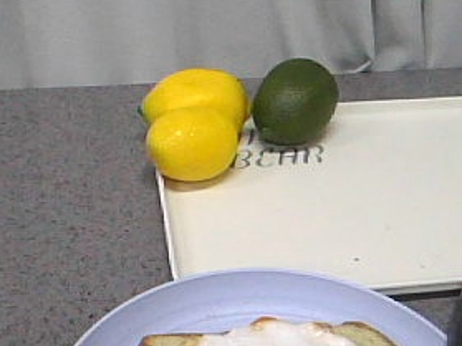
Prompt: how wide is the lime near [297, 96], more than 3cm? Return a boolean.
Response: true

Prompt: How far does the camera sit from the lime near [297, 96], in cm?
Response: Roughly 65.3cm from the viewpoint.

